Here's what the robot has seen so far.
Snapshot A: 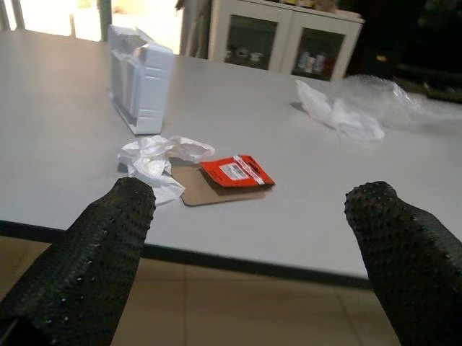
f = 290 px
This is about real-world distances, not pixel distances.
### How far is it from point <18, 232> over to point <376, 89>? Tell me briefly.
roughly 21.9 inches

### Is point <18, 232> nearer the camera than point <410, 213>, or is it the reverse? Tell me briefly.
Point <410, 213> is the nearer one.

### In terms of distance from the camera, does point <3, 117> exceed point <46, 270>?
Yep.

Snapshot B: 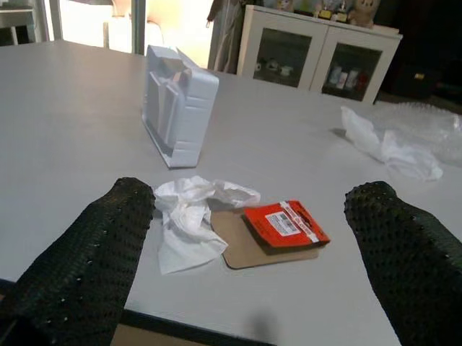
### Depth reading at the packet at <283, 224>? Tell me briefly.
Approximately 9.7 inches.

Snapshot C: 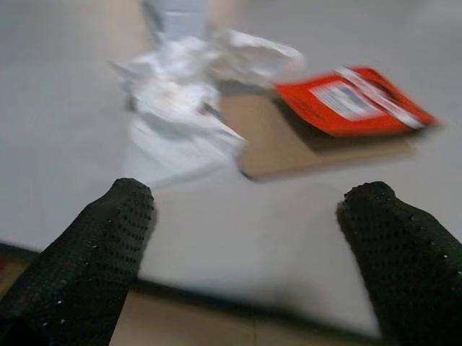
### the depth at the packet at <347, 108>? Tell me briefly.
I'd estimate 5.1 inches.

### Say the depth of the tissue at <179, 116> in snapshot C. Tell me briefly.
Close to 4.8 inches.

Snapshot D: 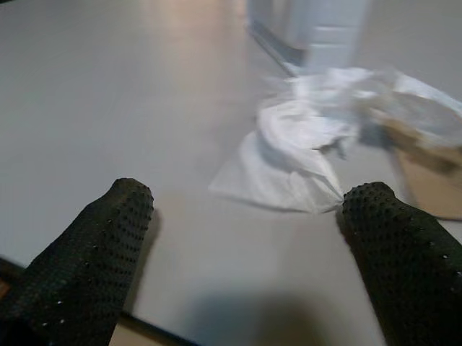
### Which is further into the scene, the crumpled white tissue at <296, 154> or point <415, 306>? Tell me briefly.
It's the crumpled white tissue at <296, 154>.

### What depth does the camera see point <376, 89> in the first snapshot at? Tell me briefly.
The depth is 20.5 inches.

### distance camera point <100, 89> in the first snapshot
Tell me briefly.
17.8 inches, roughly.

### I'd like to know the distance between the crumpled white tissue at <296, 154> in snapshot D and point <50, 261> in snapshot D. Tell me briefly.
Best guess: 3.4 inches.

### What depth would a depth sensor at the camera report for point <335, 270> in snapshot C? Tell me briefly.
Roughly 3.5 inches.

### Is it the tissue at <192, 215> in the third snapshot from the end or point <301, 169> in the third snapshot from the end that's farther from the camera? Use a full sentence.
I'd go with point <301, 169> in the third snapshot from the end.

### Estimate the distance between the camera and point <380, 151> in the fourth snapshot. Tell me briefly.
Its depth is about 5.1 inches.

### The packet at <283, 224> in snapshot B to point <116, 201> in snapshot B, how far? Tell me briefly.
Approximately 7.5 inches.

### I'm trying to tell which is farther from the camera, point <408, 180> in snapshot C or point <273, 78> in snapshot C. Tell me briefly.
Point <273, 78> in snapshot C, I'd say.

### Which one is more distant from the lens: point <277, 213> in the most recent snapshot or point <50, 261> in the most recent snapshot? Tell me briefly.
point <277, 213> in the most recent snapshot

